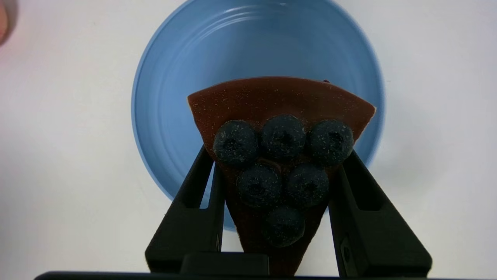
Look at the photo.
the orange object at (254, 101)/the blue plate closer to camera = orange object
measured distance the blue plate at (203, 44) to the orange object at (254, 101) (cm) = 15.4
